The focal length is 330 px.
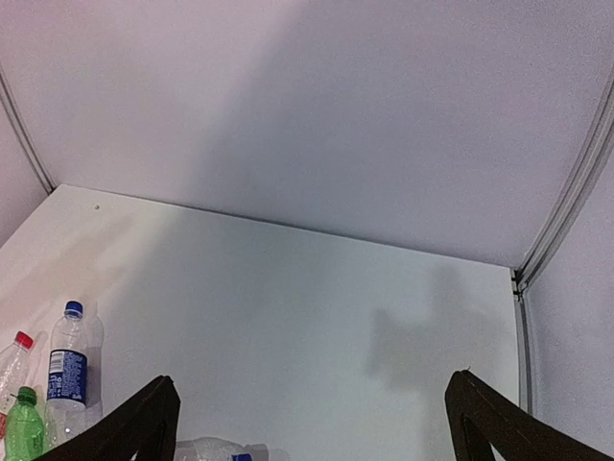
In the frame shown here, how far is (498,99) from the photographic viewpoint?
0.331 meters

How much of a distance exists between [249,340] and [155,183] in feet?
1.258

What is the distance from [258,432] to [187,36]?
0.523 metres

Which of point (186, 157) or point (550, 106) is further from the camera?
point (186, 157)

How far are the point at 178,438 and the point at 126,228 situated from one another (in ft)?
1.411

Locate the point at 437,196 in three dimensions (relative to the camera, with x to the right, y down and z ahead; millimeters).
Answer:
(190, -48, 456)

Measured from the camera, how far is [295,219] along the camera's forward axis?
573 millimetres

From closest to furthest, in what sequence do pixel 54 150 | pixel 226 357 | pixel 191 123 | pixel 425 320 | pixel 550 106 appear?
1. pixel 550 106
2. pixel 226 357
3. pixel 425 320
4. pixel 191 123
5. pixel 54 150

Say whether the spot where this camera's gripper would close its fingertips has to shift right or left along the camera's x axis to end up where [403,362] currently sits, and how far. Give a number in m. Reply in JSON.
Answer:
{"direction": "right", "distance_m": 0.123}

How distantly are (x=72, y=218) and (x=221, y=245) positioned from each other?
410 millimetres

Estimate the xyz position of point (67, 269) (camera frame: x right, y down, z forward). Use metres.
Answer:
(-0.475, 0.079, 0.522)

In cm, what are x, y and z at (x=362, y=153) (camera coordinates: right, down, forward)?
(7.5, -10.6, 44.5)

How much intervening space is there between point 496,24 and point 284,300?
457 mm

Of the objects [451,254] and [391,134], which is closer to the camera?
[391,134]

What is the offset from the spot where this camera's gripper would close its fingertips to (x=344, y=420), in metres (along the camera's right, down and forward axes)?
(0.042, 0.176, 0.253)

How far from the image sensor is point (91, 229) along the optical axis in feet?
1.973

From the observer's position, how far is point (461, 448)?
78mm

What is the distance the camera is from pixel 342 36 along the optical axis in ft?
1.107

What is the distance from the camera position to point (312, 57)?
0.367m

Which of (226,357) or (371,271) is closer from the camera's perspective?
(226,357)

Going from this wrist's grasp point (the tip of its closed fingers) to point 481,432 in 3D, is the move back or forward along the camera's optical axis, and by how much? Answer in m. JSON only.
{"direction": "back", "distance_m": 0.020}

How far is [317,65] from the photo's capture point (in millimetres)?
373

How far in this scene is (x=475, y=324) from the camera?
425mm

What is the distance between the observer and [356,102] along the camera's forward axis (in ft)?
1.293

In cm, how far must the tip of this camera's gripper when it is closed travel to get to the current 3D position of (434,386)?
35.0

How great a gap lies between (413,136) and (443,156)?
1.95 inches

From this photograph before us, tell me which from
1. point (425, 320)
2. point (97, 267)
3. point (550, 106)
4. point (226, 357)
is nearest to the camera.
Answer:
point (550, 106)
